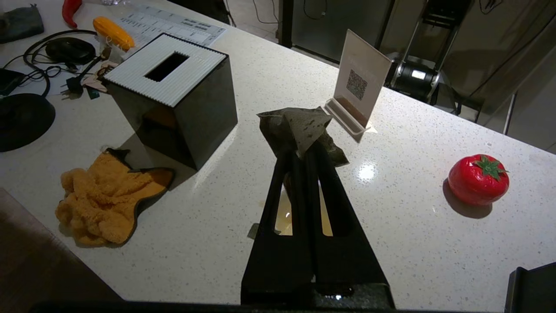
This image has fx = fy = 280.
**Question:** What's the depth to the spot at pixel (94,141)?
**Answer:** 53.1 cm from the camera.

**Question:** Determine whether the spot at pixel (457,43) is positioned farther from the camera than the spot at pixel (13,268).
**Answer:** Yes

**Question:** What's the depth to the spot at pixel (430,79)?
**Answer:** Looks like 116.2 cm.

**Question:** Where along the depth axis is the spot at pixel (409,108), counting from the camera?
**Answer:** 56.7 cm from the camera.

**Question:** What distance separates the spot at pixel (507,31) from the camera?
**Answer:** 136.7 cm.

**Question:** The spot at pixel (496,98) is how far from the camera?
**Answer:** I'd say 140.2 cm.

